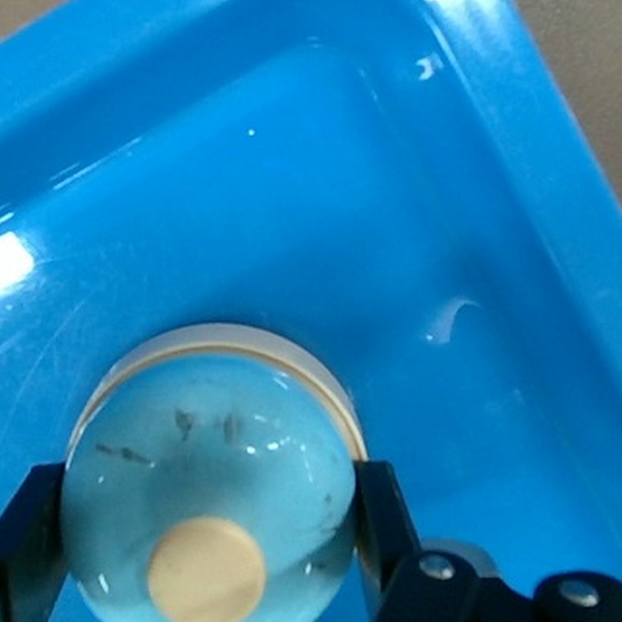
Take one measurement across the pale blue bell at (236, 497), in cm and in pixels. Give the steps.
Real size: about 5.4 cm
Opposite edges: (64, 480), (354, 509)
Size in pixels = sqrt((354 - 64)^2 + (509 - 480)^2) = 291 px
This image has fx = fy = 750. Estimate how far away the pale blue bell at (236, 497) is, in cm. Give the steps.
Depth = focal length * real size / size in pixels = 750 * 5.4 / 291 = 13.9 cm
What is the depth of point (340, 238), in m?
0.160
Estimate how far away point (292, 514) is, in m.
0.131
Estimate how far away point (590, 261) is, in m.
0.130
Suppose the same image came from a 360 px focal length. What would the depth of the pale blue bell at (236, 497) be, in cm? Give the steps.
Depth = focal length * real size / size in pixels = 360 * 5.4 / 291 = 6.7 cm
